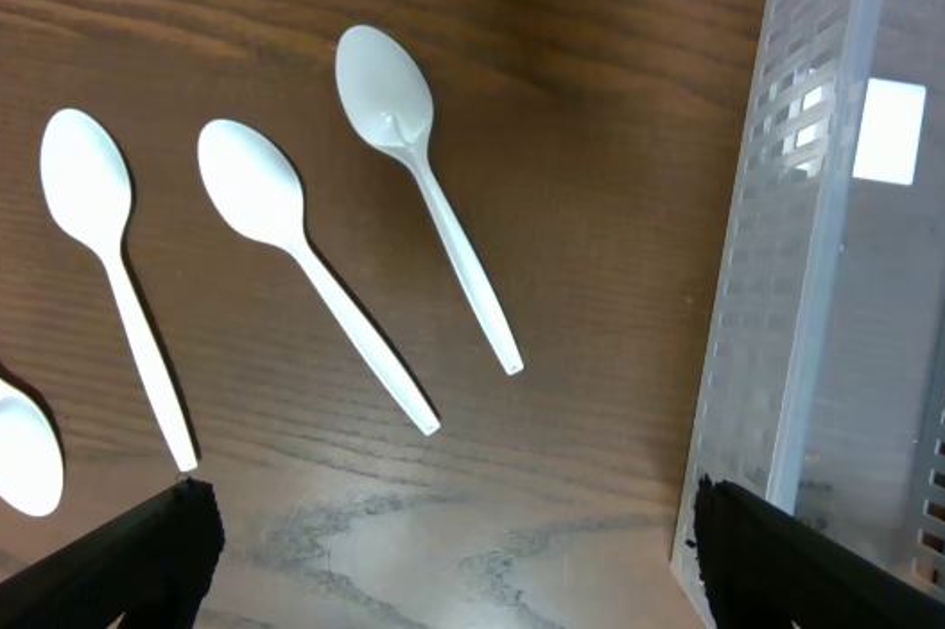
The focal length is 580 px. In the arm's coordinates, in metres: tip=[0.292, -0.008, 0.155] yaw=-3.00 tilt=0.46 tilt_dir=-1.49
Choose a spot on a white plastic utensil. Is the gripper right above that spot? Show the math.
White plastic utensil: at (85, 180)
Spot straight below the gripper: (437, 383)
Gap right in the picture ≈ -0.156 m
Gap up in the picture ≈ 0.089 m
Picture right, in the arm's axes = (cos(yaw), sin(yaw)) = (cos(-3.00), sin(-3.00)) = (-0.990, -0.141)
Picture up, in the arm's axes = (-sin(yaw), cos(yaw)) = (0.141, -0.990)
Move = gap right × picture right + gap up × picture up = -0.156 × (-0.990, -0.141) + 0.089 × (0.141, -0.990) = (0.167, -0.066) m
Goal = tip + move = (0.292, -0.008) + (0.167, -0.066) = (0.459, -0.074) m
Length of the move = √(0.167² + (-0.066)²) = 0.180 m
Lined up (within 0.02 m)? 0.180 ≥ 0.02, so no
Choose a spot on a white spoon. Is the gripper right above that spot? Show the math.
White spoon: at (384, 92)
Spot straight below the gripper: (437, 383)
Gap right in the picture ≈ -0.024 m
Gap up in the picture ≈ 0.129 m
Picture right, in the arm's axes = (cos(yaw), sin(yaw)) = (cos(-3.00), sin(-3.00)) = (-0.990, -0.141)
Picture up, in the arm's axes = (-sin(yaw), cos(yaw)) = (0.141, -0.990)
Move = gap right × picture right + gap up × picture up = -0.024 × (-0.990, -0.141) + 0.129 × (0.141, -0.990) = (0.042, -0.124) m
Goal = tip + move = (0.292, -0.008) + (0.042, -0.124) = (0.334, -0.132) m
Length of the move = √(0.042² + (-0.124)²) = 0.131 m
Lined up (within 0.02 m)? 0.131 ≥ 0.02, so no
